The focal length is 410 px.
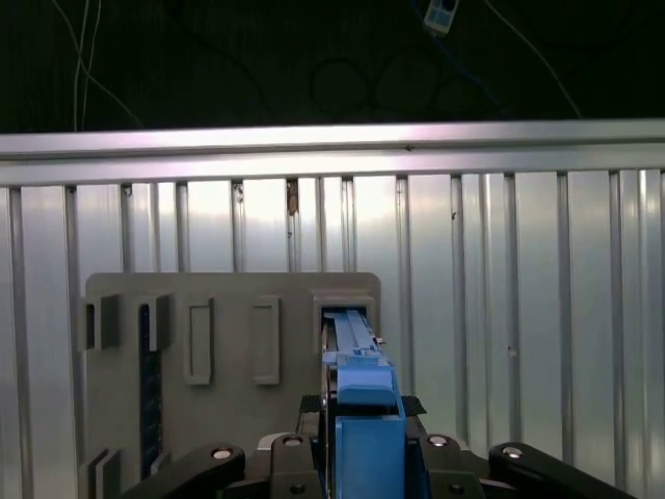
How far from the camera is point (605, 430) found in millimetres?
306

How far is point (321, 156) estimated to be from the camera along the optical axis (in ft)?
0.984

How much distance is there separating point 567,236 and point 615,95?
44.49 inches

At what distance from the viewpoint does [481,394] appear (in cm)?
30.4

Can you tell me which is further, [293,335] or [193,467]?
[293,335]

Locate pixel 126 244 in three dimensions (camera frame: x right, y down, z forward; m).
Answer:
(-0.148, -0.008, 0.297)

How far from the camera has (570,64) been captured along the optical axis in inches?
44.74

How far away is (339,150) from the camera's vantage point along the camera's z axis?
300 mm

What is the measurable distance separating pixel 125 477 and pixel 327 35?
112.8 cm

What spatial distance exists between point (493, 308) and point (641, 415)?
0.140 meters

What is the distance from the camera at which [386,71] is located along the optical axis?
1.119 metres

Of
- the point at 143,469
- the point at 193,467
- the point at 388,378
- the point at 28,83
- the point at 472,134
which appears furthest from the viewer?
the point at 28,83

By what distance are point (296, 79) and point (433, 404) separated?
1017mm

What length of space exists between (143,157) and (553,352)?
1.093 ft

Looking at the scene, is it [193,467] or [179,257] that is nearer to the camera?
[193,467]

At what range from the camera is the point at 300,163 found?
29.9 cm

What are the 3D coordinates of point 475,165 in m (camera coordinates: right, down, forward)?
(0.106, -0.066, 0.301)

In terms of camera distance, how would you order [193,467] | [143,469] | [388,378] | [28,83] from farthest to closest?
[28,83] → [143,469] → [388,378] → [193,467]

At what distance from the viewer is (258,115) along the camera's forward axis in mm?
1114

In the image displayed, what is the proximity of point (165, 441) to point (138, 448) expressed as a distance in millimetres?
24

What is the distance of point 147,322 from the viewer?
268 mm

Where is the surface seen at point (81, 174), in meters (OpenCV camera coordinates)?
(-0.179, -0.059, 0.294)
